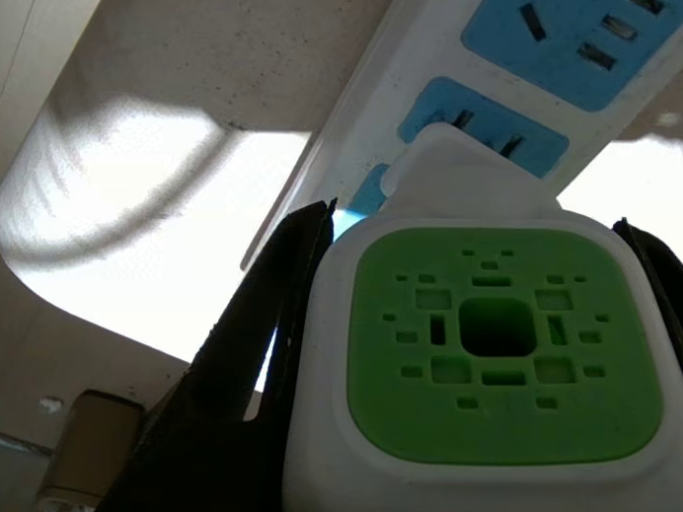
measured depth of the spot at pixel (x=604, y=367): 7cm
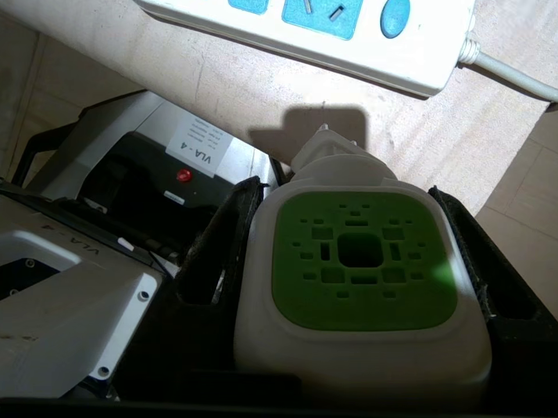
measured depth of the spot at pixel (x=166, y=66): 23cm
